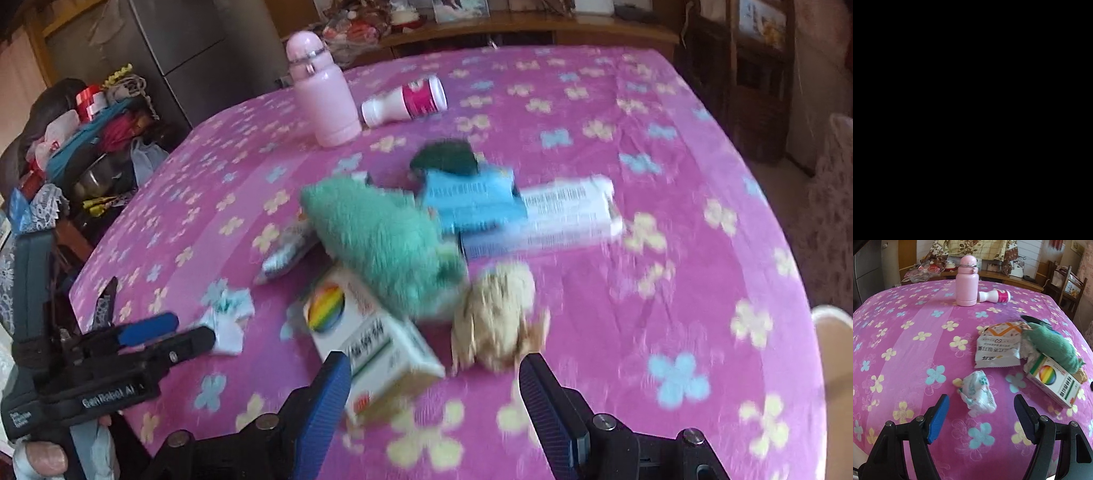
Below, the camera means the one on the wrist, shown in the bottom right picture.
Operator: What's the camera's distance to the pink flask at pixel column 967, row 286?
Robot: 27.7 cm
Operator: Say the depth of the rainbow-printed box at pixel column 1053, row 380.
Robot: 14.8 cm
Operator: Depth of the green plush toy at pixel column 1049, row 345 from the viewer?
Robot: 14.9 cm
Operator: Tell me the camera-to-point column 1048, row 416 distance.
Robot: 13.9 cm
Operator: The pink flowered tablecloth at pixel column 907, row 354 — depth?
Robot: 20.5 cm
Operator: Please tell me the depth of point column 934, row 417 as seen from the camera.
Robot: 7.7 cm
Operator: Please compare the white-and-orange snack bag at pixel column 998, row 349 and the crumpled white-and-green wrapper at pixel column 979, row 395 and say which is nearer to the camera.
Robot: the crumpled white-and-green wrapper
